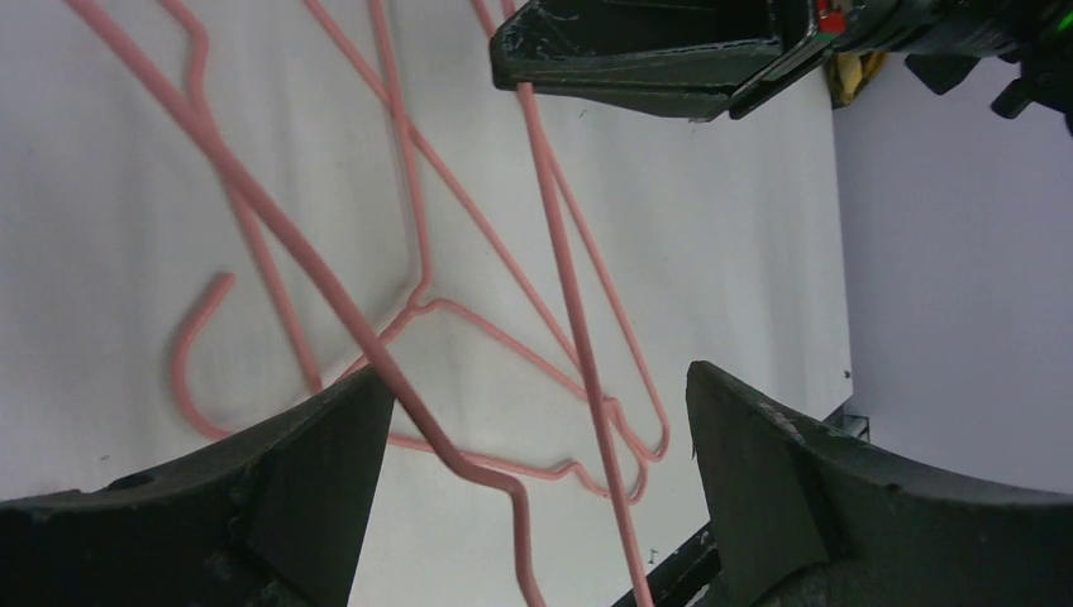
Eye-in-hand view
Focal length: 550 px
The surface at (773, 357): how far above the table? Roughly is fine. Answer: 0 millimetres
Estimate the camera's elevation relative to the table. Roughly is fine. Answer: 214 millimetres
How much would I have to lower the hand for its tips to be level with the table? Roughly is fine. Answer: 108 millimetres
